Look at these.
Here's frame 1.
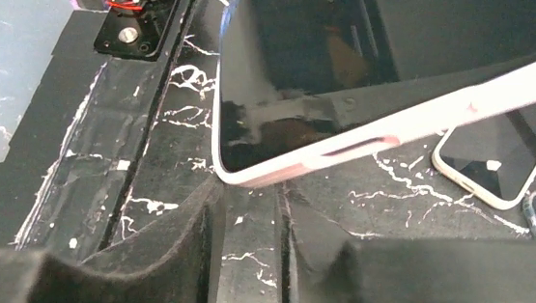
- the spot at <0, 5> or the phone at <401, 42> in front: the phone at <401, 42>
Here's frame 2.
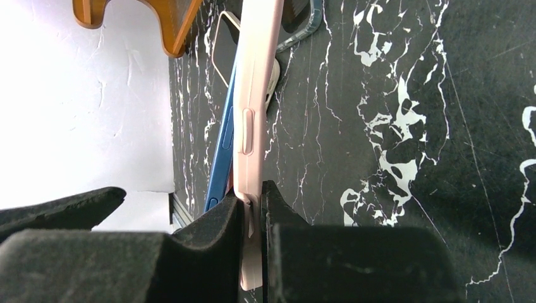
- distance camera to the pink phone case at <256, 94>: 10 centimeters
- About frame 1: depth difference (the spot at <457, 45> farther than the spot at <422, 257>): 4 centimeters
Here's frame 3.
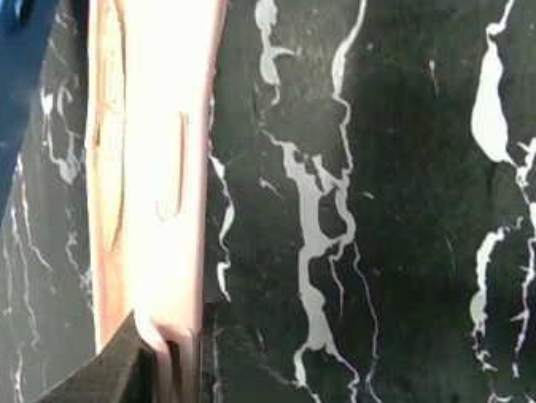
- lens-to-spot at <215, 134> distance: 23 centimeters
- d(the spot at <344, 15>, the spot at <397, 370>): 10 centimeters
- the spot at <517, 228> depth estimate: 16 centimeters
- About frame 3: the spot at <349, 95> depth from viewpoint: 19 centimeters
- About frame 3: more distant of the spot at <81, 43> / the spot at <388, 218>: the spot at <81, 43>
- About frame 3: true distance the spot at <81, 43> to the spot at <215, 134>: 8 centimeters
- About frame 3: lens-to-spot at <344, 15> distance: 19 centimeters
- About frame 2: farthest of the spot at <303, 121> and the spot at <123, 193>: the spot at <303, 121>
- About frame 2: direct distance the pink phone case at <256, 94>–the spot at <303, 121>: 16 centimeters
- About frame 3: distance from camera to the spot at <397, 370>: 19 centimeters
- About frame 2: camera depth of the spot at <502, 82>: 13 centimeters
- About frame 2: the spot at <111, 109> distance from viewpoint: 63 centimeters
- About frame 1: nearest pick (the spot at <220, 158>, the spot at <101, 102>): the spot at <220, 158>
